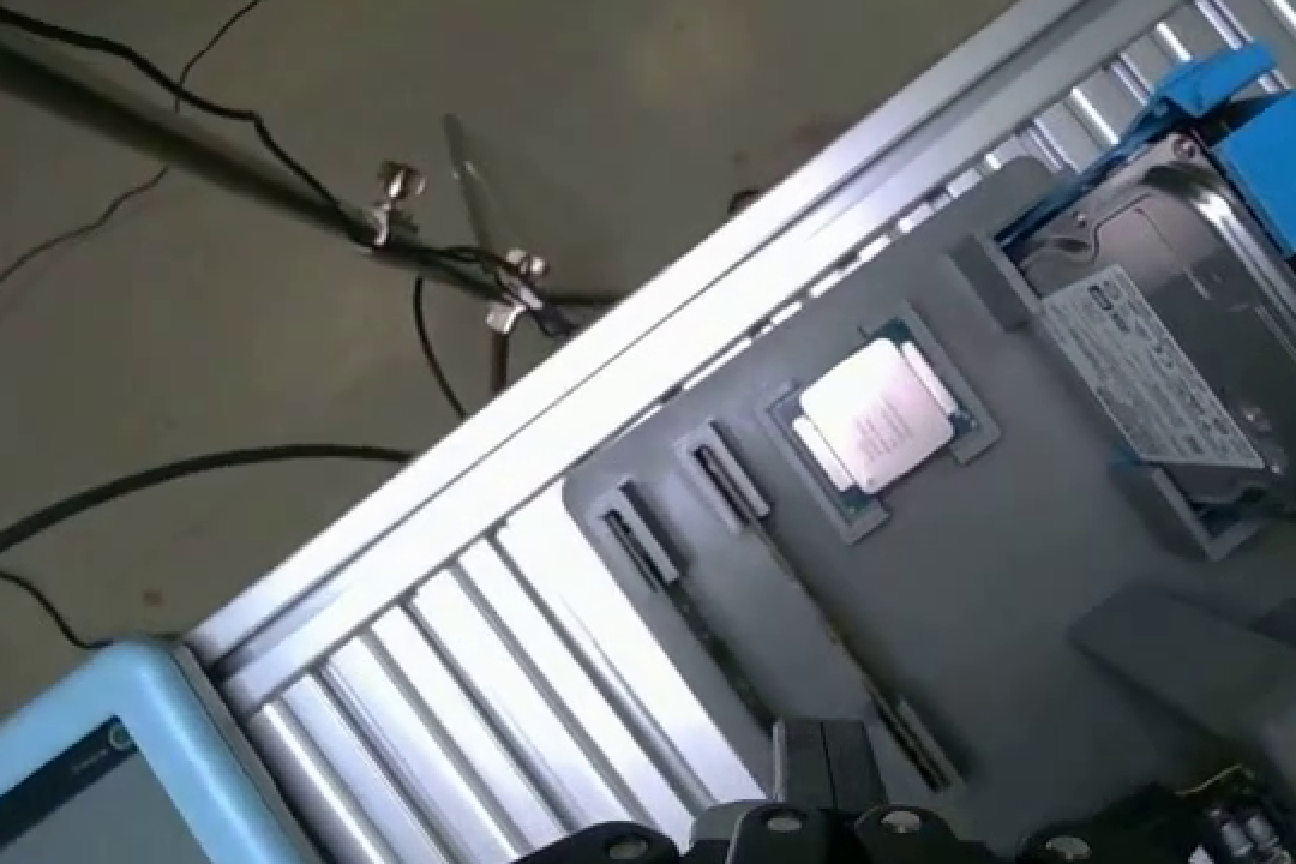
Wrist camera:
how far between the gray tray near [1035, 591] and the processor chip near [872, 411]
approx. 8.5 centimetres
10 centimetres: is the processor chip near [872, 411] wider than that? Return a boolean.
false
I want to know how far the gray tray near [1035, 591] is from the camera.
approx. 32.4 centimetres
